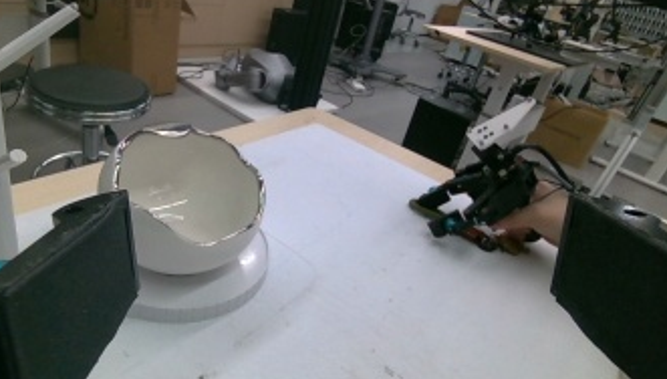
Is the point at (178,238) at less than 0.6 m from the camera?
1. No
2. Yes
2. Yes
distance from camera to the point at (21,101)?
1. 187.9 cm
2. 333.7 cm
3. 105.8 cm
1. 187.9 cm
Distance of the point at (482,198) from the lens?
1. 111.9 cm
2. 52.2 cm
2. 52.2 cm
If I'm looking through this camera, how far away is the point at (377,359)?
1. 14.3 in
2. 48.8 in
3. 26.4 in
1. 14.3 in
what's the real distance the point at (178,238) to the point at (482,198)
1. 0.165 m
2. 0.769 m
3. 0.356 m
3. 0.356 m
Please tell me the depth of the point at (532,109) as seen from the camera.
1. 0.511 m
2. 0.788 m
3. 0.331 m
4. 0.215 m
1. 0.511 m
